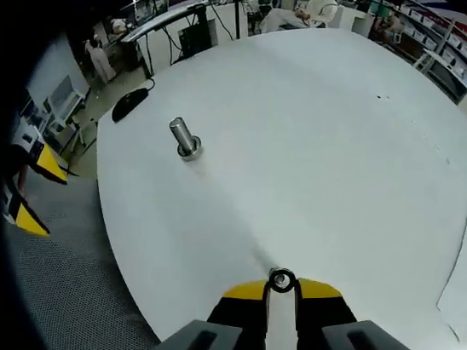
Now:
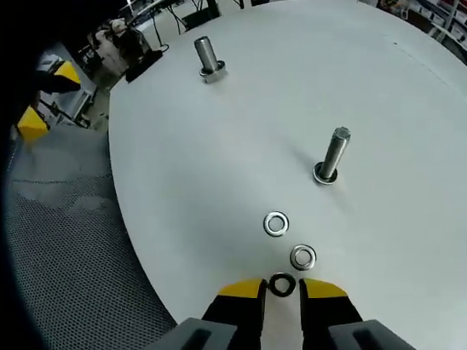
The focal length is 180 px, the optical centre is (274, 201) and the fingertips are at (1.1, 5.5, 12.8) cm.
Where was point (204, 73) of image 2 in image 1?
[182, 152]
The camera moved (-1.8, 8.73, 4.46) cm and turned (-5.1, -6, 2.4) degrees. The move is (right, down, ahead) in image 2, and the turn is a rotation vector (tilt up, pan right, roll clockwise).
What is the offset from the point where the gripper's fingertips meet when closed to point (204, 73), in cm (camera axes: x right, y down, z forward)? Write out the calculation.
Same point in image 1: (182, 152)
Lens distortion: too large to triangulate
Depth ≈ 17.7 cm
Right of the camera ≈ -9.1 cm
Down from the camera ≈ -16.5 cm
Offset = (right, down, depth) - fingertips = (-9.1, -16.5, 17.7) - (1.1, 5.5, 12.8) = (-10.2, -22.0, 4.9) cm
Between the fingers? no
